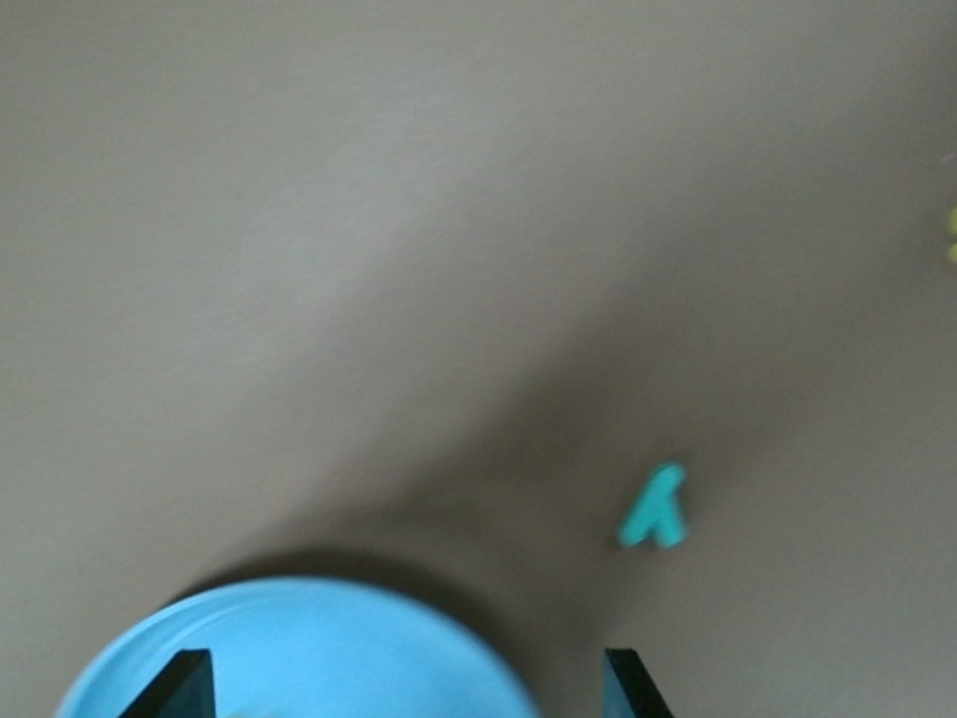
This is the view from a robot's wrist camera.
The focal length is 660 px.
**Question:** Is the target, the blue plate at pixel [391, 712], left or right of where the fingers are?
a) right
b) left
**Answer:** b)

**Question:** How far away does the blue plate sit from the point where this was shot?
a) 166 mm
b) 102 mm
c) 270 mm
**Answer:** c)

**Question:** Should the gripper go up or down in the onboard camera view so it's aimed squarely at the blue plate?
a) down
b) up
**Answer:** a)

